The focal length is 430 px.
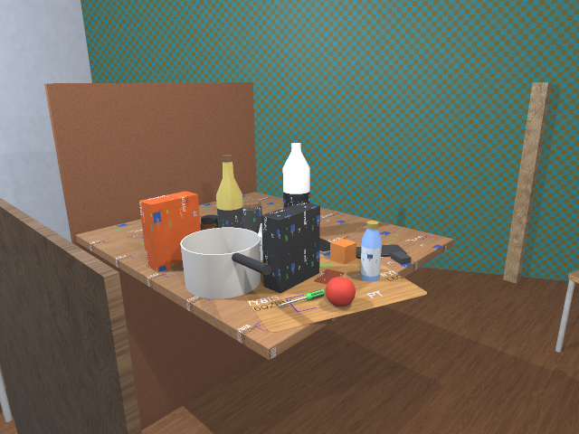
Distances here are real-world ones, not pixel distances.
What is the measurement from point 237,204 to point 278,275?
11.27 inches

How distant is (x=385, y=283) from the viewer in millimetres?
1094

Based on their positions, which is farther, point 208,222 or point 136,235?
point 136,235

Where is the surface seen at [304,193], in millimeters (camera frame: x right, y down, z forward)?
(48, -75, 1378)

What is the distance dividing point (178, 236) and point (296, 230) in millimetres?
366

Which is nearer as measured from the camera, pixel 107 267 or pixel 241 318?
pixel 107 267

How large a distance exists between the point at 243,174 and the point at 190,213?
2.602 feet

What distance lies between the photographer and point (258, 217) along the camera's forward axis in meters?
1.341

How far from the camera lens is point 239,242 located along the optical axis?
1.181 m

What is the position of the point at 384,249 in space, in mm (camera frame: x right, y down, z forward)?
(288, 98, 1300)

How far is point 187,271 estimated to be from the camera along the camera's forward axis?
3.412ft

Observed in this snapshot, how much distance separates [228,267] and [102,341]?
1.365ft

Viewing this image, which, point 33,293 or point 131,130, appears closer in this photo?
point 33,293

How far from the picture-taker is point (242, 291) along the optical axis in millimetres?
1040

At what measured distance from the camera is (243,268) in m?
1.026

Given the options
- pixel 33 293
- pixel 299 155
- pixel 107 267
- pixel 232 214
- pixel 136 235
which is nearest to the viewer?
pixel 107 267

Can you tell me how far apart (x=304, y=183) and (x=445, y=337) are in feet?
5.406

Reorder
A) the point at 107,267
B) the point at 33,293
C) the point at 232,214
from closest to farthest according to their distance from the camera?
the point at 107,267, the point at 33,293, the point at 232,214

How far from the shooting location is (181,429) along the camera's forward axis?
185.5cm

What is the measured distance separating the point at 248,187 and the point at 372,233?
1.044 m

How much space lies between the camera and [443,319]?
269.6 centimetres

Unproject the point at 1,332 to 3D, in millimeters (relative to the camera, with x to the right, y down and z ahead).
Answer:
(-842, 337, 1247)

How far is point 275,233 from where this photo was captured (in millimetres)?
1009
